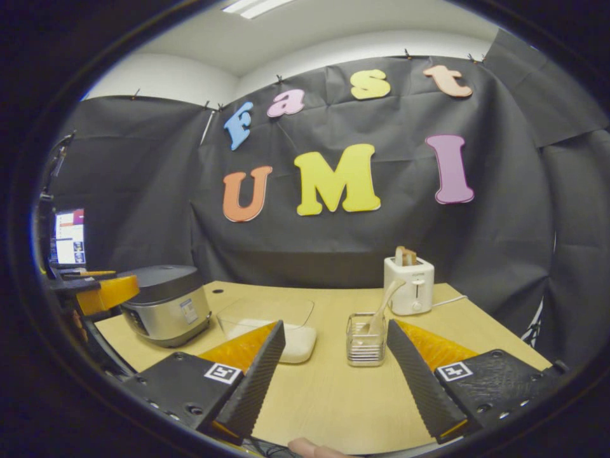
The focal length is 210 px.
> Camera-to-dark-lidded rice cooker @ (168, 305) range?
35 centimeters
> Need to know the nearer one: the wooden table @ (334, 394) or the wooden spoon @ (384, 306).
the wooden table
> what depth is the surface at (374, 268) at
76 centimeters
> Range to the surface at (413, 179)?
67 centimeters
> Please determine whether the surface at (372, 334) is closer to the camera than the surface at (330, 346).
yes
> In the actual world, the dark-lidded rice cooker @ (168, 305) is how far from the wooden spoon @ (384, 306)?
45 centimeters
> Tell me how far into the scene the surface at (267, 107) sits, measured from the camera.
106 centimeters
